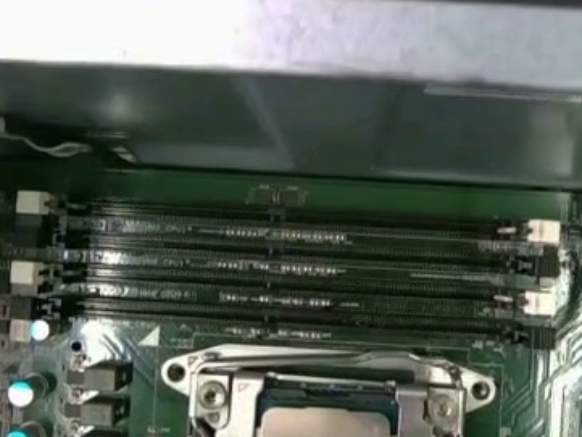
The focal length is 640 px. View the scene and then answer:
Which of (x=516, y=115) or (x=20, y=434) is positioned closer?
(x=516, y=115)

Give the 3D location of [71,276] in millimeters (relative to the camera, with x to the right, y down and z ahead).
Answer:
(-66, 18, 199)

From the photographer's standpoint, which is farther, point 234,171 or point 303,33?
point 234,171

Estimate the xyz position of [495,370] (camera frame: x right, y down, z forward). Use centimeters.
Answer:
(6.4, 4.7, 19.5)

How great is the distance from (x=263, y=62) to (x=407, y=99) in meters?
0.05

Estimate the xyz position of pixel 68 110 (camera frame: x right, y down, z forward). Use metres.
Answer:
(-0.051, -0.025, 0.151)

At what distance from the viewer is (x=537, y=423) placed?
0.19 meters

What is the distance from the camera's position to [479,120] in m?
0.11

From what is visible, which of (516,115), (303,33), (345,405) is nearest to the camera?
(303,33)

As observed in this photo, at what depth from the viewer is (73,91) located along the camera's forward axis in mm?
129

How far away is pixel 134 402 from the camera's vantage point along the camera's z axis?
0.665ft

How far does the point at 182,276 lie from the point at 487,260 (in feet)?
0.31

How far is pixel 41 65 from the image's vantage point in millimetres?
54

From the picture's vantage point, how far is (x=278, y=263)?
20.0 cm

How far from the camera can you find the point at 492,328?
0.630 feet

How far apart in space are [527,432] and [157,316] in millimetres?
122

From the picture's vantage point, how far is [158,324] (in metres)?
0.20

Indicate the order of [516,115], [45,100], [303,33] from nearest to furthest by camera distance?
[303,33]
[516,115]
[45,100]

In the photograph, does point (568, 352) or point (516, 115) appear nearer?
point (516, 115)

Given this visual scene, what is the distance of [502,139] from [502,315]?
0.08 meters

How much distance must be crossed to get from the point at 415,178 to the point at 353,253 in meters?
0.03

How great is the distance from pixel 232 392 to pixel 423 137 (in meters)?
0.10

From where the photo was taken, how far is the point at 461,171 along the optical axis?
7.06 inches
